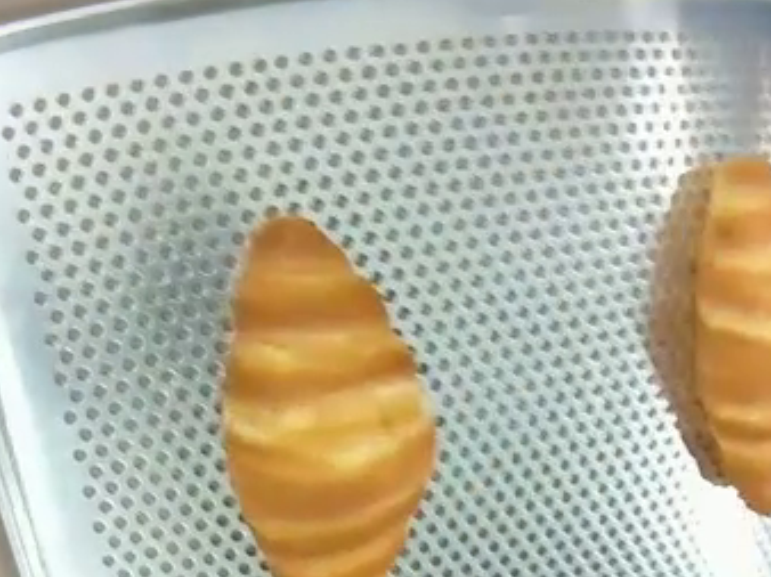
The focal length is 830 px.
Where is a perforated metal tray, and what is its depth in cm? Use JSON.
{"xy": [489, 126], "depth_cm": 27.3}
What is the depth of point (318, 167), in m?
0.267
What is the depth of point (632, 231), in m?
0.295
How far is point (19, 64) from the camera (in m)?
0.240
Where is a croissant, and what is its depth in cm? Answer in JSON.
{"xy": [327, 416], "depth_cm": 24.5}
